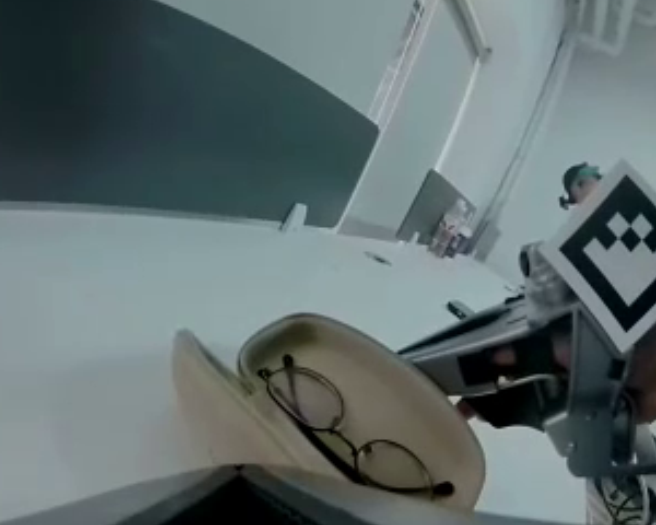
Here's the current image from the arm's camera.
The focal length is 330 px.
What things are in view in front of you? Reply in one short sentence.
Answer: I can see glasses in an open beige case on a white table, a gripper with a black-and-white marker, dark panels and a person in the background.
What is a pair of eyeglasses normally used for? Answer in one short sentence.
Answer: Eyeglasses are normally worn to help someone see more clearly.
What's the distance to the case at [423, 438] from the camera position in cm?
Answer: 18.2
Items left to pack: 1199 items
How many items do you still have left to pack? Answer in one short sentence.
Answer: I have 1199 items left to pack.
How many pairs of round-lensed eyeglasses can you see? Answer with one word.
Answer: One
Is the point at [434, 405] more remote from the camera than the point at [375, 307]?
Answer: No
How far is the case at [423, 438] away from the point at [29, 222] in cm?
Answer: 39.5
